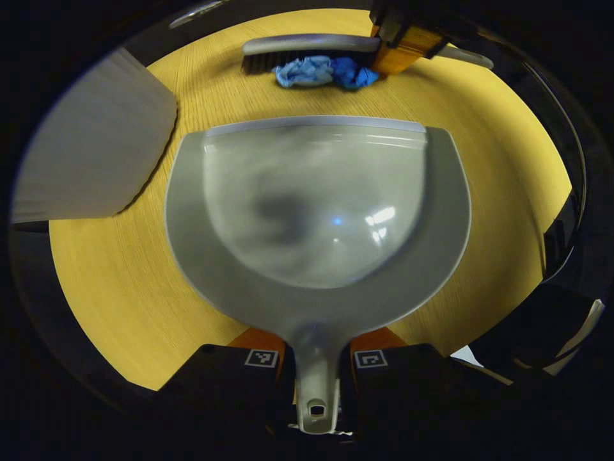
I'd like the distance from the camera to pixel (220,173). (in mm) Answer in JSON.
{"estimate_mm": 137}

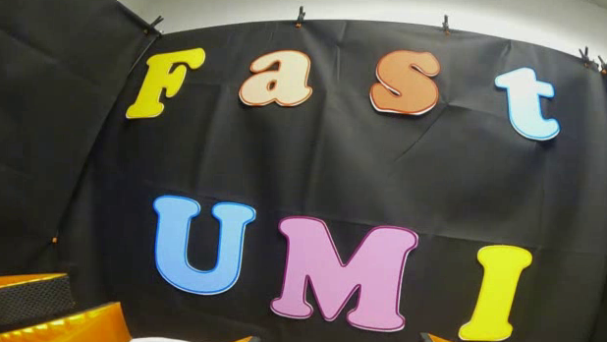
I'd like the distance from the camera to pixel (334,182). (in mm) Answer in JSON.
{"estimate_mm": 638}

